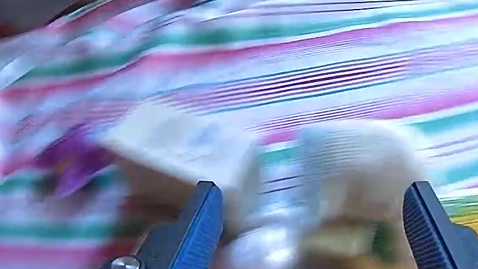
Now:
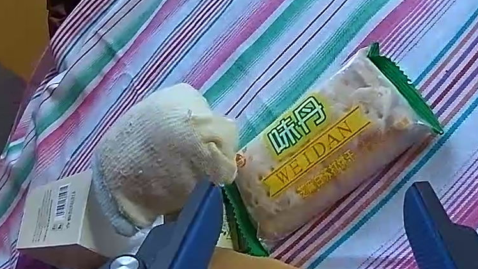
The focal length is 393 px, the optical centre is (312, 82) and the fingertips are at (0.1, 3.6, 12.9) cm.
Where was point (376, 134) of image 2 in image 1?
out of view
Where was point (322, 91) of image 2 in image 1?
out of view
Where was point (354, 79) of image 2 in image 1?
out of view
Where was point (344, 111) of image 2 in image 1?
out of view
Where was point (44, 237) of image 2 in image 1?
[159, 156]
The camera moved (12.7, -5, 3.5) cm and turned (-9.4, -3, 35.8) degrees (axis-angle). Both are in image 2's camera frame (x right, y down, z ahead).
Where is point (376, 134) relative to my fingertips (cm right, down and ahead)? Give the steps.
In image 1: out of view, so can't triangulate
Estimated depth ≈ 17.0 cm
Right of the camera = (x − centre x) × depth ÷ focal length = (376 − 312) × 17.0 ÷ 393 = 2.8 cm
Down from the camera = (y − centre y) × depth ÷ focal length = (134 − 82) × 17.0 ÷ 393 = 2.2 cm
From the fingertips = (right, down, depth) − fingertips = (2.8, 2.2, 17.0) − (0.1, 3.6, 12.9) = (2.7, -1.4, 4.1) cm
Is that point where the fingertips would close? no
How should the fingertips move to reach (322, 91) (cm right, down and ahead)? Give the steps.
In image 1: out of view, so can't triangulate
Estimated depth ≈ 18.9 cm
Right of the camera = (x − centre x) × depth ÷ focal length = (322 − 312) × 18.9 ÷ 393 = 0.5 cm
Down from the camera = (y − centre y) × depth ÷ focal length = (91 − 82) × 18.9 ÷ 393 = 0.4 cm
From the fingertips = (right, down, depth) − fingertips = (0.5, 0.4, 18.9) − (0.1, 3.6, 12.9) = (0.4, -3.2, 6.0) cm
Is that point where the fingertips would close? no
